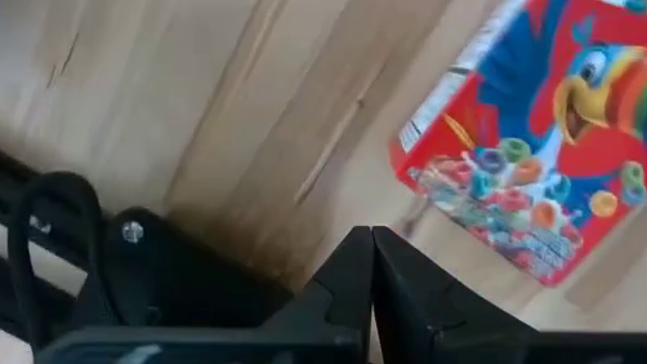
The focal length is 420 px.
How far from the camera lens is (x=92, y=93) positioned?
19.2 centimetres

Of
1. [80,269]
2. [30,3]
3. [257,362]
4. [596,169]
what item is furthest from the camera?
[80,269]

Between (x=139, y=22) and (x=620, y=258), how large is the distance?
0.243 meters

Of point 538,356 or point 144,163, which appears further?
point 144,163

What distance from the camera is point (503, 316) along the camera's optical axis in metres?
0.061

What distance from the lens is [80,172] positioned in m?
0.206

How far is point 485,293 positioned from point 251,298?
112mm

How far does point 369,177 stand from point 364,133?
2.0cm

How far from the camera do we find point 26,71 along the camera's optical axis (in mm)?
192

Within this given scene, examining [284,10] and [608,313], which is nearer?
[284,10]

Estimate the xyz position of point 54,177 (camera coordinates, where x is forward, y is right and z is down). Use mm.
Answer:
(197, -125, -2)

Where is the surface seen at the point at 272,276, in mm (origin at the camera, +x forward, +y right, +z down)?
(211, -25, 47)

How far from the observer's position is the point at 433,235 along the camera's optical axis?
0.197m

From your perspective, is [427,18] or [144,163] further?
[144,163]

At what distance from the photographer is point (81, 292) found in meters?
0.191

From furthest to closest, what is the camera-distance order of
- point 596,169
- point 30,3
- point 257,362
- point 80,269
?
1. point 80,269
2. point 30,3
3. point 596,169
4. point 257,362

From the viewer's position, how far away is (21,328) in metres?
0.219

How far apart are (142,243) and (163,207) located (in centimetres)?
2.7

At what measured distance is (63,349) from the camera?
35 millimetres

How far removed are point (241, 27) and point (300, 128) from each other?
4.9 cm

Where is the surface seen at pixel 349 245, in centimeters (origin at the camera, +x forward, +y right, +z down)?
(9.1, 0.6, 1.4)

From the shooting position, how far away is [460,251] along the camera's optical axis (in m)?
0.198

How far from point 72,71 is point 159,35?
45 millimetres
